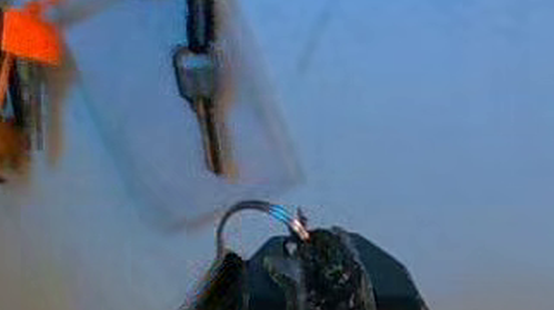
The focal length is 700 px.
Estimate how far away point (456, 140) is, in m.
0.230
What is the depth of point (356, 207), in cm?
24.4
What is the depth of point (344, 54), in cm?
23.0
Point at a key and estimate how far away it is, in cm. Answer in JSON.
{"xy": [197, 69], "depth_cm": 23.5}
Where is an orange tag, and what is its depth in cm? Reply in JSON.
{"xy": [28, 38], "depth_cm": 22.6}
